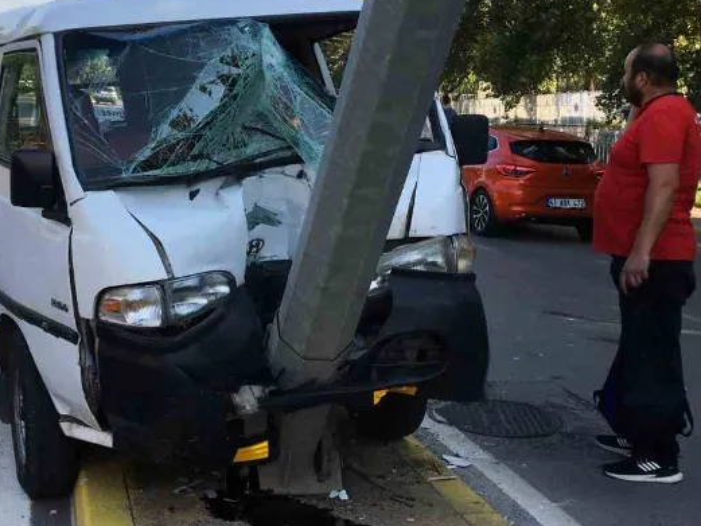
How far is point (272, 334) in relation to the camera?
3388 millimetres

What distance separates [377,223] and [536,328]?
5.04 metres

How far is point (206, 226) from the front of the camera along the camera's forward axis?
3479mm

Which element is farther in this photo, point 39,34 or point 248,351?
point 39,34

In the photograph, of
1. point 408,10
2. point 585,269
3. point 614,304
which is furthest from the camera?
point 585,269

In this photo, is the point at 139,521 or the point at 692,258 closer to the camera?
the point at 139,521

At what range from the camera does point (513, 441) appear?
5044 millimetres

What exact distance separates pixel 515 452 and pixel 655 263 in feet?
3.76

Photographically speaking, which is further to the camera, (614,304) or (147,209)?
(614,304)

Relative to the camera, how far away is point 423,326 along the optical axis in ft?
12.1

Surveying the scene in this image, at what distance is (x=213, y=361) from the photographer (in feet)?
11.0

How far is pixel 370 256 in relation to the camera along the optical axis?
2.91m

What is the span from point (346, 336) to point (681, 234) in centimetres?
191

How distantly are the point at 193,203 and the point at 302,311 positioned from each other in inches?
29.2

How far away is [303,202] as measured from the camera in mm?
3743

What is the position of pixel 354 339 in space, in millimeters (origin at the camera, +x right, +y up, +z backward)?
(11, -266, -3527)

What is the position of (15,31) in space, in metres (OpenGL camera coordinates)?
(-1.57, 1.08, -4.50)

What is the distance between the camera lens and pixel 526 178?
12.8 metres

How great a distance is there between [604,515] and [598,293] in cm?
524

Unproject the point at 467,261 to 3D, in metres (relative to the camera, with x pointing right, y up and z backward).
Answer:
(0.46, 0.01, -3.97)

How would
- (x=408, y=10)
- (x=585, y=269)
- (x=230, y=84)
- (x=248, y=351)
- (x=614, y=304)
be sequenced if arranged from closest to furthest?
(x=408, y=10)
(x=248, y=351)
(x=230, y=84)
(x=614, y=304)
(x=585, y=269)

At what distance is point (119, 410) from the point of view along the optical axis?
3.40 metres

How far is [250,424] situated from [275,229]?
0.71 metres
